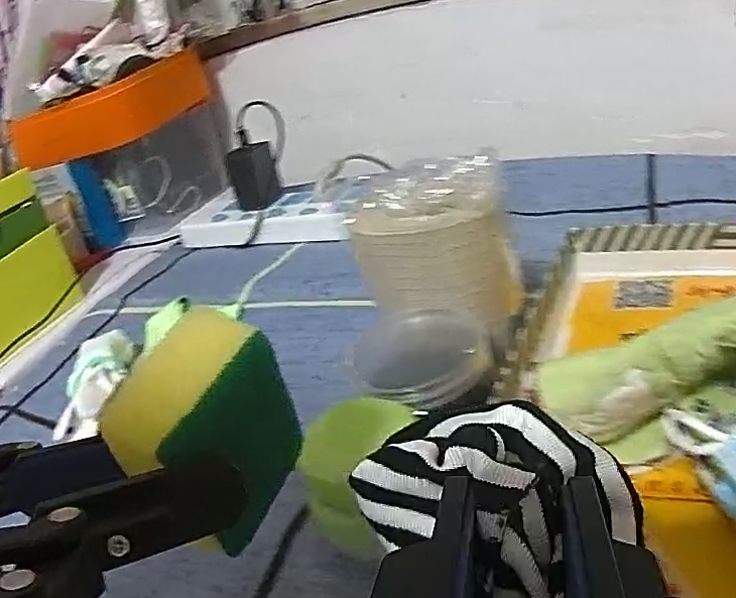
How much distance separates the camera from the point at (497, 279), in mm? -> about 310 mm
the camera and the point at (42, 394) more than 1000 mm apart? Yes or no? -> no
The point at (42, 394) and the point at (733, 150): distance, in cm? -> about 73.9 cm
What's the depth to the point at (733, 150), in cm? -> about 58.8 cm
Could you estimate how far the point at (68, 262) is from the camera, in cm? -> about 68.3 cm
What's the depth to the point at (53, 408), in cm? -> about 46.6 cm
